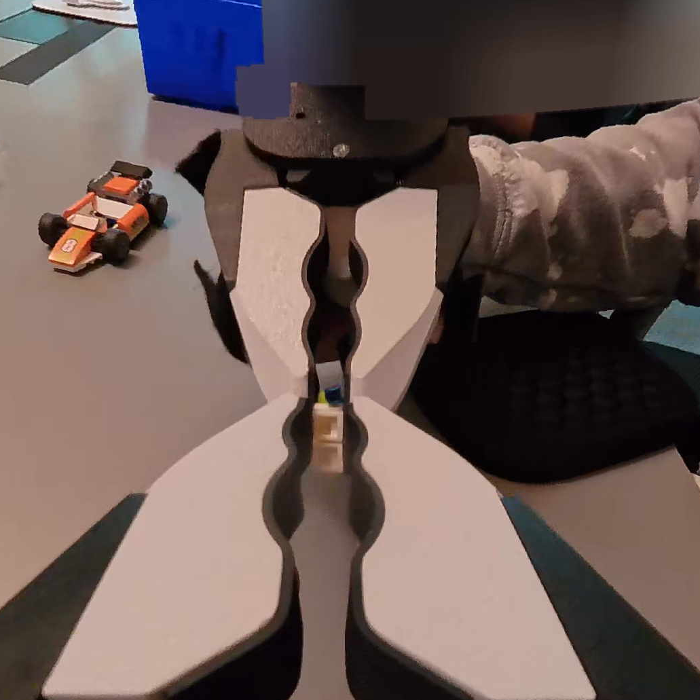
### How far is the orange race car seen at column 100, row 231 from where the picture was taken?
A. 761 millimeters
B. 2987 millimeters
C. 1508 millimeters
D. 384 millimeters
D. 384 millimeters

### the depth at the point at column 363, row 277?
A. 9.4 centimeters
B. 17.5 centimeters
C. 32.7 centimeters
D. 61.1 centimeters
B. 17.5 centimeters

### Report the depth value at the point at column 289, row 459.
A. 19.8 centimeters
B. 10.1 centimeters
B. 10.1 centimeters

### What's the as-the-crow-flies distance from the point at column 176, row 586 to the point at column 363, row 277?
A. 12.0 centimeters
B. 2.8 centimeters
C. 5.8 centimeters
A. 12.0 centimeters

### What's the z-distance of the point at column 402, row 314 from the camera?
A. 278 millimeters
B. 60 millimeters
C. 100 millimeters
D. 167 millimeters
D. 167 millimeters

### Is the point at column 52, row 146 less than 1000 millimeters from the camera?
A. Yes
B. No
A. Yes

